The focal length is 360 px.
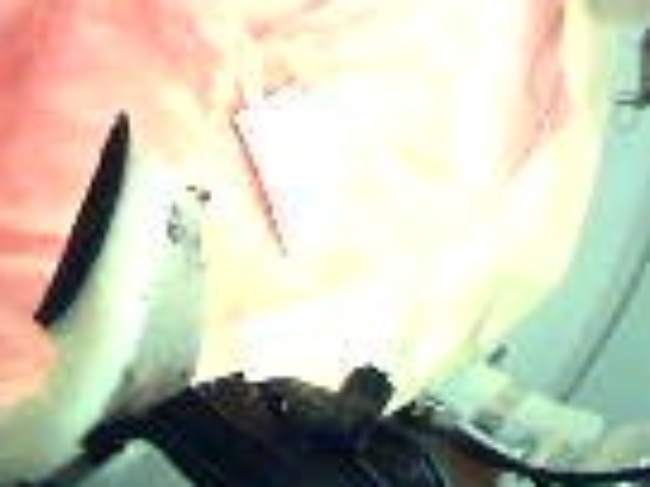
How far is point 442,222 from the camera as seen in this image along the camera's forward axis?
358mm

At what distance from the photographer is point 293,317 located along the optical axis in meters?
0.309

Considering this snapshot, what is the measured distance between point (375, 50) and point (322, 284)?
158 mm

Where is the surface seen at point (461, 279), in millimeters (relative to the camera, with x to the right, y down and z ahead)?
(152, 52, 450)

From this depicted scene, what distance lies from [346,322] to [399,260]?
0.070m

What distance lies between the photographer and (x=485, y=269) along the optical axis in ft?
1.588

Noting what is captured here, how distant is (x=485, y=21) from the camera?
26.6 cm

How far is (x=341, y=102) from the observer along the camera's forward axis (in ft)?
0.650

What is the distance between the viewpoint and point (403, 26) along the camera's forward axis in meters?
0.198

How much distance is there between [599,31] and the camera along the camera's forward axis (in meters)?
0.460

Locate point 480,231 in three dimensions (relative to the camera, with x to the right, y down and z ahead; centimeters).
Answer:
(16.8, 0.0, 42.1)

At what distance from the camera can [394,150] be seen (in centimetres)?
24.4

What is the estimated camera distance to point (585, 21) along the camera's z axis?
410 mm

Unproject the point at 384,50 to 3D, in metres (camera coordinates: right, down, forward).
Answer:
(0.039, -0.109, 0.198)
